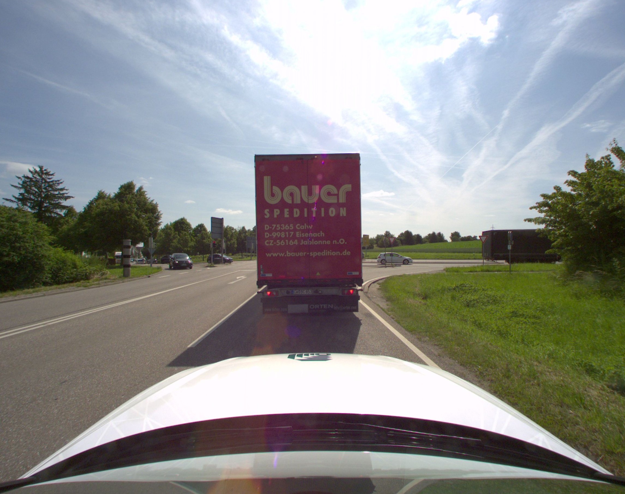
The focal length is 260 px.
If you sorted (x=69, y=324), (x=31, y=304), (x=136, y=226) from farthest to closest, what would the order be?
(x=136, y=226) → (x=31, y=304) → (x=69, y=324)

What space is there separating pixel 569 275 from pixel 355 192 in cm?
1074

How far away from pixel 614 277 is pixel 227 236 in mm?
75234

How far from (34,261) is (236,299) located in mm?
13353

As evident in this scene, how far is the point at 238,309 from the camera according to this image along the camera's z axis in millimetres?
7237

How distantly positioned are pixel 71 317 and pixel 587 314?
12533 mm

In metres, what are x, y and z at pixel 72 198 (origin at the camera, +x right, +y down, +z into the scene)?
(-46.59, -9.32, 49.99)

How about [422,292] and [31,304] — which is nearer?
[31,304]

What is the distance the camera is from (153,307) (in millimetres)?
7592

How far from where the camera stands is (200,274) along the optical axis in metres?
19.4

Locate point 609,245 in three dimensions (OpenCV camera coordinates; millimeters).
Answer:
(10708, -45, 9849)

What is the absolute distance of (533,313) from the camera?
22.8 feet

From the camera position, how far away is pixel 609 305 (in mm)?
7283

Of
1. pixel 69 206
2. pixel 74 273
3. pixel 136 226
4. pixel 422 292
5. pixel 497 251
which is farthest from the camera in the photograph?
pixel 69 206

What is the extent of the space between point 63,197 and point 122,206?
115ft

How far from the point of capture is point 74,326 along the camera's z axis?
5521 millimetres

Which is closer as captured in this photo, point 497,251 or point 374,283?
point 374,283

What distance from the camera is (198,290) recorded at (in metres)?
11.0

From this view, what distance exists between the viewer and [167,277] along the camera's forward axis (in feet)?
59.0

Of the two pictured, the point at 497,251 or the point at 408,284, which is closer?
the point at 408,284

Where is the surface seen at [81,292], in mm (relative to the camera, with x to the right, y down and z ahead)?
(-9646, 1896, 10677)

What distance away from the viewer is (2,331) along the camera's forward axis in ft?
16.9

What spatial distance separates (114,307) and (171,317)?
260cm
